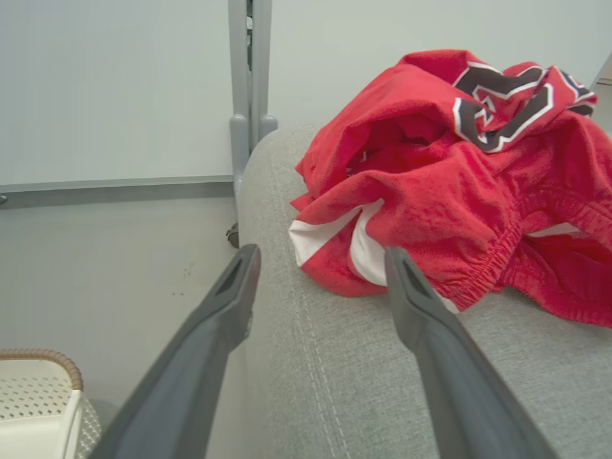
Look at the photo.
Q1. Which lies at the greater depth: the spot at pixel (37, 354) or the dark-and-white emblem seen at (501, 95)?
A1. the spot at pixel (37, 354)

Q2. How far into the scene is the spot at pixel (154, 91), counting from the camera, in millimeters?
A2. roughly 637mm

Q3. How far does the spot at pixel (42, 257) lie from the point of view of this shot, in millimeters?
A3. roughly 646mm

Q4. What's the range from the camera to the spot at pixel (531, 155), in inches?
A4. roughly 7.1in

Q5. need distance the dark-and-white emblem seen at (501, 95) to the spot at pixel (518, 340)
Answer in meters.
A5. roughly 0.155m

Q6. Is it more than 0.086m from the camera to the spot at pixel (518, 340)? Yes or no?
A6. yes

